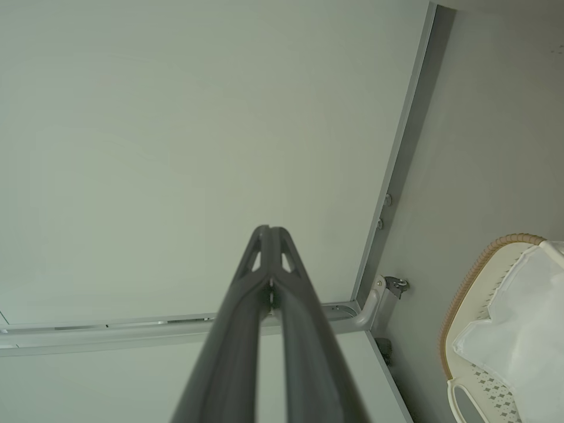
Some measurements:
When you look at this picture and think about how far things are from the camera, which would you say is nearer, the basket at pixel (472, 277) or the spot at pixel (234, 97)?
the basket at pixel (472, 277)
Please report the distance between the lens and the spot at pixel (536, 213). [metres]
0.490 metres
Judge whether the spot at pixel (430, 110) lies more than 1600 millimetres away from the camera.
nope
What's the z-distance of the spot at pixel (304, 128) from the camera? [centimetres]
69.8 centimetres
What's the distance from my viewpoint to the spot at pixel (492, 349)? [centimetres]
48.1 centimetres
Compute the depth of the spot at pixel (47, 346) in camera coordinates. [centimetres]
78.2 centimetres
